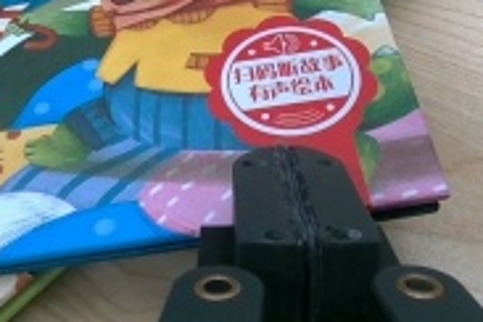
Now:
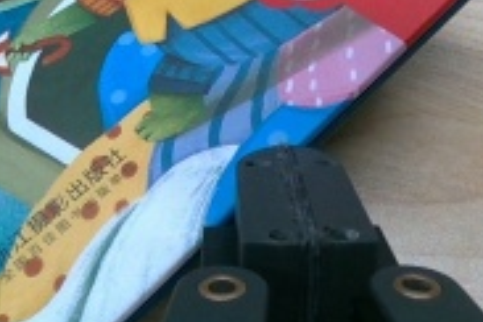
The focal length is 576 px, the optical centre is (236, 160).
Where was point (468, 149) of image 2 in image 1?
out of view
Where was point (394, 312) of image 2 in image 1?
on the gripper
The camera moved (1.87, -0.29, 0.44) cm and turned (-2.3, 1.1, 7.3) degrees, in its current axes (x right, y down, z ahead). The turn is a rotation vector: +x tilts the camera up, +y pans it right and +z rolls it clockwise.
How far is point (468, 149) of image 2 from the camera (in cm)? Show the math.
In image 1: out of view, so can't triangulate
Depth by eye ≈ 13.3 cm
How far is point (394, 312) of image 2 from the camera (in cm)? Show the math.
In image 1: it moves with the camera, so can't triangulate
Depth by eye ≈ 6.5 cm
